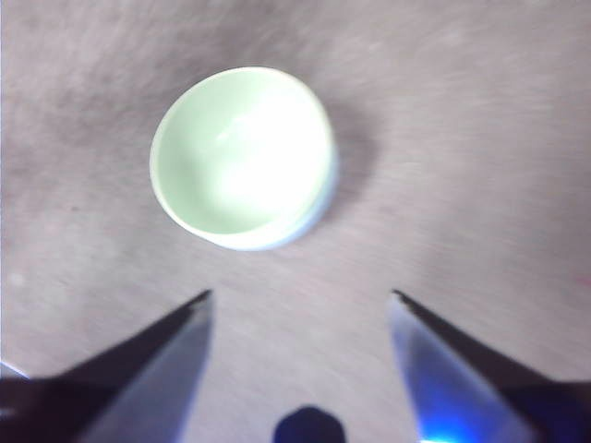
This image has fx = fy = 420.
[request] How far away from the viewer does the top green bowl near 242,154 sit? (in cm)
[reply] 38.6 cm
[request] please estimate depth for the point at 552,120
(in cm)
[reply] 36.4 cm
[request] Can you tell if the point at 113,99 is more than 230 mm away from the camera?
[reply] yes
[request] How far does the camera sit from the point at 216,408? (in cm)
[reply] 34.1 cm
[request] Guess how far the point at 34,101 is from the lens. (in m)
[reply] 0.460 m
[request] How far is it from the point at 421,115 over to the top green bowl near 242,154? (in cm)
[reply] 16.8 cm
